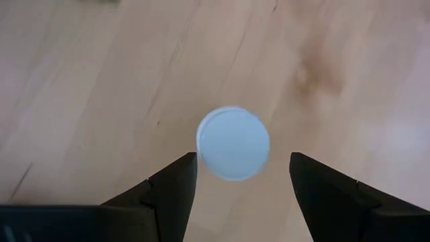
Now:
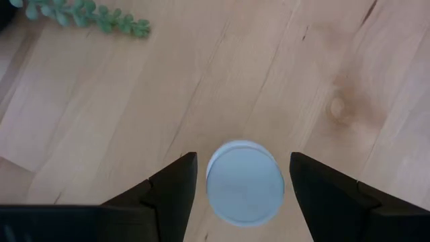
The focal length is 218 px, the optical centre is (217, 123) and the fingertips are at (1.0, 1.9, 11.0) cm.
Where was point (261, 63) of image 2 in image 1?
[234, 33]
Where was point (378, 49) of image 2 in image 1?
[339, 23]
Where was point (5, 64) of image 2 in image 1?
out of view
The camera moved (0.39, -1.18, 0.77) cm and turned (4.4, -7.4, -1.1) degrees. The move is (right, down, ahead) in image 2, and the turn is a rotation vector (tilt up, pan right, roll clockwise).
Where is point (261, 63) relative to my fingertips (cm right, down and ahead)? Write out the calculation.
Same point in image 1: (234, 33)
Lens distortion: small
With the camera's turn undone = (234, 33) rotated by (-4.4, 7.4, 1.1) degrees = (263, 51)
Parallax in y = 51 - 63 = -12 px
Pixels from centre = 51 - 123 = -72 px
Depth = (focal length * move down - pixels from centre * move ahead) / parallax = (218 * (-1.18) - (-72) * 0.77) / (-12) = (-257.24 - (-55.44)) / (-12) = -201.8 / (-12) = 16.8 cm
Right of the camera = (x - centre x) * depth / focal length = (261 - 217) * 16.8 / 218 = 3.4 cm
Down from the camera = (y - centre y) * depth / focal length = (63 - 123) * 16.8 / 218 = -4.6 cm
Offset = (right, down, depth) - fingertips = (3.4, -4.6, 16.8) - (1.0, 1.9, 11.0) = (2.4, -6.5, 5.8) cm
If I closed now, would that point be between the fingertips? no
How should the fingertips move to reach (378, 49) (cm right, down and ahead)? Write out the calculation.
Same point in image 1: (339, 23)
Lens distortion: small
With the camera's turn undone = (339, 23) rotated by (-4.4, 7.4, 1.1) degrees = (376, 38)
Parallax in y = 38 - 49 = -11 px
Pixels from centre = 38 - 123 = -85 px
Depth = (focal length * move down - pixels from centre * move ahead) / parallax = (218 * (-1.18) - (-85) * 0.77) / (-11) = (-257.24 - (-65.45)) / (-11) = -191.79 / (-11) = 17.4 cm
Right of the camera ≈ 13.0 cm
Down from the camera ≈ -6.0 cm
Offset = (right, down, depth) - fingertips = (13.0, -6.0, 17.4) - (1.0, 1.9, 11.0) = (12.0, -7.9, 6.4) cm
If I closed now, would that point be between the fingertips? no
